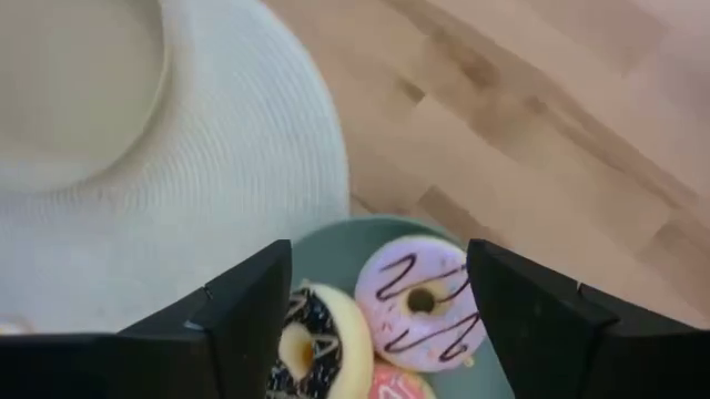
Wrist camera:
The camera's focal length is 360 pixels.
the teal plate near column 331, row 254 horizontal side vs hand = left
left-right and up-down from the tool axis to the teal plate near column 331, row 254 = left 3 cm, down 6 cm
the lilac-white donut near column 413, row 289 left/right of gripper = right
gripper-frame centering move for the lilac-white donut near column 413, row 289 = right 2 cm, down 7 cm
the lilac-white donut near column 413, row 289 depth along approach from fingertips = 9 cm
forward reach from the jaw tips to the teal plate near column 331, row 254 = 12 cm
